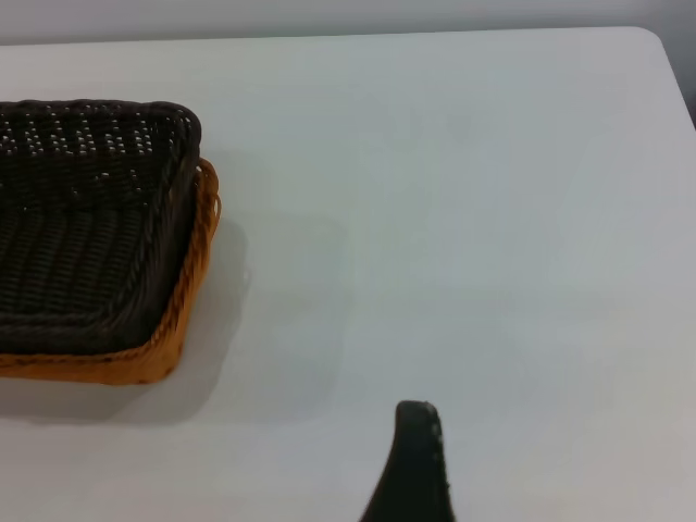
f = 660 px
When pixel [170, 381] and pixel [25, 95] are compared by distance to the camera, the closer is pixel [170, 381].
